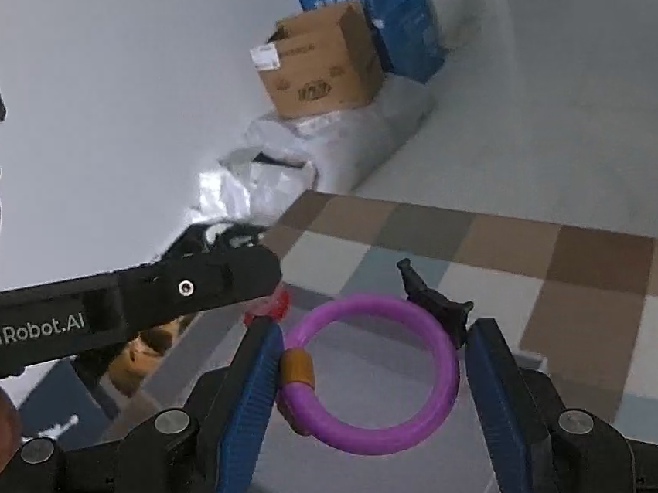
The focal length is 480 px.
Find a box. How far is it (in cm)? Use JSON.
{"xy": [318, 64], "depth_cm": 110.0}
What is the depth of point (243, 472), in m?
0.077
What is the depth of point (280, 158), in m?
1.195
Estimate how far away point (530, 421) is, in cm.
7.8
